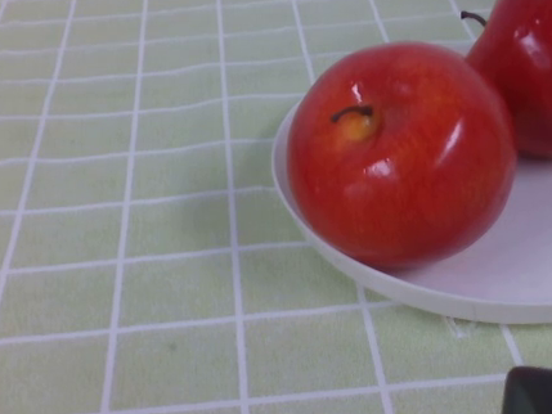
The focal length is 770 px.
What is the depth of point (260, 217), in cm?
34.5
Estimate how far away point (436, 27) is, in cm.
46.8
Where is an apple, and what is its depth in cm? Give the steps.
Pixel: (402, 153)
Endpoints: (287, 174), (513, 135)
Apparent size = sqrt((513 - 287)^2 + (174 - 135)^2) = 229 px
Real size: about 8.2 cm
Distance = focal length * real size / apparent size = 770 * 8.2 / 229 = 27.6 cm
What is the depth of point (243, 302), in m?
0.307
